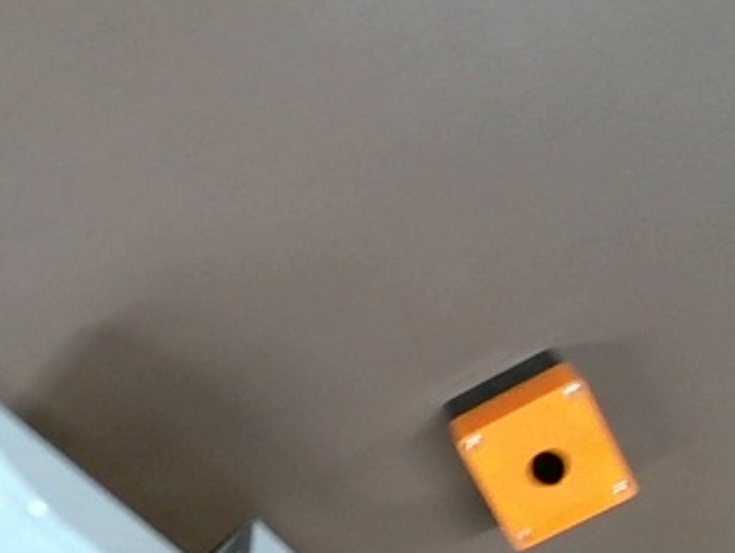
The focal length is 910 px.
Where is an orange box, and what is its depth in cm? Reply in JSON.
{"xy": [537, 444], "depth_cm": 48.7}
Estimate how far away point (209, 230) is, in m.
0.515
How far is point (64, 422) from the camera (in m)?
0.557
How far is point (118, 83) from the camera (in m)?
0.489
